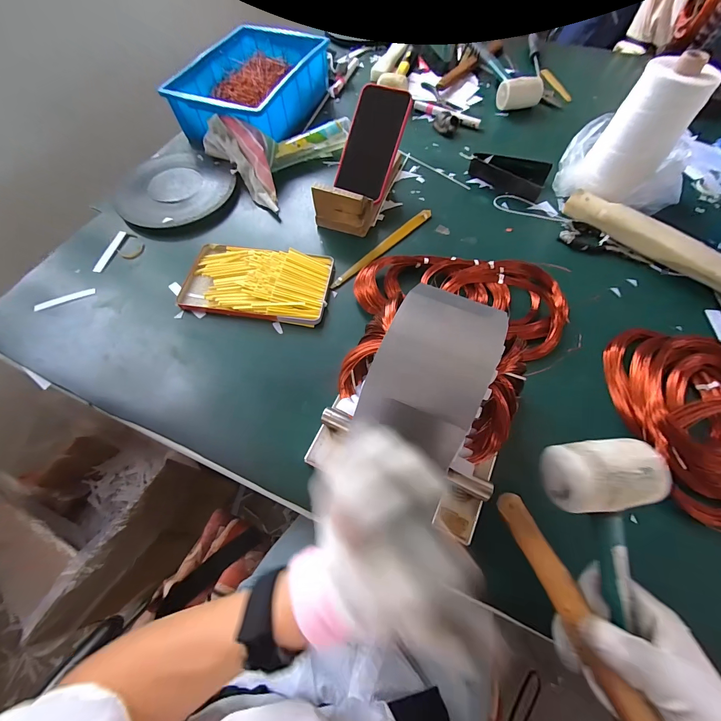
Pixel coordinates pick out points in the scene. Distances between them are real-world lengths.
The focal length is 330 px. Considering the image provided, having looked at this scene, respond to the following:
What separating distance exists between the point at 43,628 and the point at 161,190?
743 mm

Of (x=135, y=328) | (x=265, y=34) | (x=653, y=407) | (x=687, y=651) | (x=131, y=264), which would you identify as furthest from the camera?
(x=265, y=34)

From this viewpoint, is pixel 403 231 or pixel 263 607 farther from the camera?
pixel 403 231

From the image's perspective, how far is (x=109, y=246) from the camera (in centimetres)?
50.9

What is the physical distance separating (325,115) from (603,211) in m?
0.550

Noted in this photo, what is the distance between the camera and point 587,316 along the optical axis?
0.441m

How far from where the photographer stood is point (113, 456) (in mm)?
932

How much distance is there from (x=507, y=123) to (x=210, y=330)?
0.681 m

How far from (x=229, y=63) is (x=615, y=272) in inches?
31.11

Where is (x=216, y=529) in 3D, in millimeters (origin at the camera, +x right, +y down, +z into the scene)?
(-237, 279, 544)

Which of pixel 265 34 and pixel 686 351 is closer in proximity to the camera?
pixel 686 351

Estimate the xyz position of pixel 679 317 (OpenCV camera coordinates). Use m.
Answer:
(0.427, -0.058, 0.442)

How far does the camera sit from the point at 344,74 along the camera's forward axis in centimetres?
70.2

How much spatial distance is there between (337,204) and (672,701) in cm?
55.5

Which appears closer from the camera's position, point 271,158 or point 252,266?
point 252,266

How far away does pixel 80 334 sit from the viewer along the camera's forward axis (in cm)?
44.6

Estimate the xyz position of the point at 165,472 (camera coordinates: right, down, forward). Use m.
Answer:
(-0.395, 0.225, 0.667)

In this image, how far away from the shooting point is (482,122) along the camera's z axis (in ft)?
2.126

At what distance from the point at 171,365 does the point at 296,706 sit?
357 millimetres

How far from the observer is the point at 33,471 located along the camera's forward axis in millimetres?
824

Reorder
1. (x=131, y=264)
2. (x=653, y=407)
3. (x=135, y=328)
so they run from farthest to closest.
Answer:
(x=131, y=264) → (x=135, y=328) → (x=653, y=407)

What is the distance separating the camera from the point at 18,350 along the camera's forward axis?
43.8cm

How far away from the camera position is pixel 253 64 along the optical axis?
620 mm
